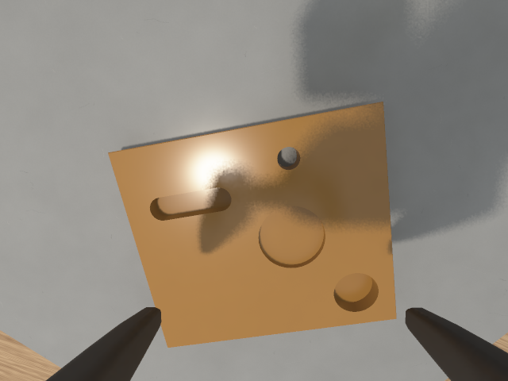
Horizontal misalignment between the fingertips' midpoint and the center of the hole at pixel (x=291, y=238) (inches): 0.6
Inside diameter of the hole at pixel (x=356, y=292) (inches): 1.2
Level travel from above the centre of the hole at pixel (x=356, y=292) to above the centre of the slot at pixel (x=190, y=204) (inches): 5.0
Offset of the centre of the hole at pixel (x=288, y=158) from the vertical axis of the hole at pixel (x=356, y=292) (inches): 4.1
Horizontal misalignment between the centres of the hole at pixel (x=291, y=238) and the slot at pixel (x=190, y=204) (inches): 2.7
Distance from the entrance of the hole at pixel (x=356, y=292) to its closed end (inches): 0.4
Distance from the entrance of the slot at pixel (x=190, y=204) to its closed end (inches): 0.4
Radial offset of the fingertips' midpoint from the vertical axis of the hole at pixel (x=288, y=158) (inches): 2.5
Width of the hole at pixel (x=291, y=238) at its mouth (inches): 1.7
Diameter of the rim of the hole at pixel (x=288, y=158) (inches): 0.6
